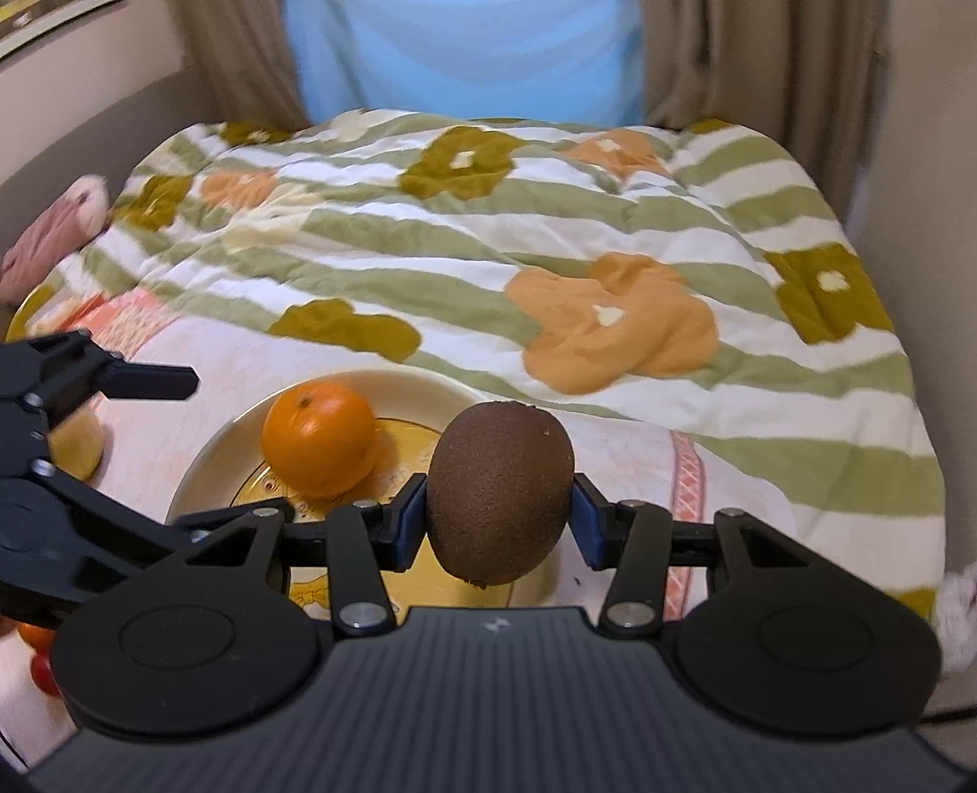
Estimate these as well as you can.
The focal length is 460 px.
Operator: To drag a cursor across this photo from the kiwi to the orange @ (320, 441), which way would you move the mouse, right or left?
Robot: Left.
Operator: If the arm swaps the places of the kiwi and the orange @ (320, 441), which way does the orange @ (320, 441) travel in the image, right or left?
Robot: Right.
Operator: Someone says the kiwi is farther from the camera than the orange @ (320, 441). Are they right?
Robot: No.
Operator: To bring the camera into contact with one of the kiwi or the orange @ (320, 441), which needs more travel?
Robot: The orange.
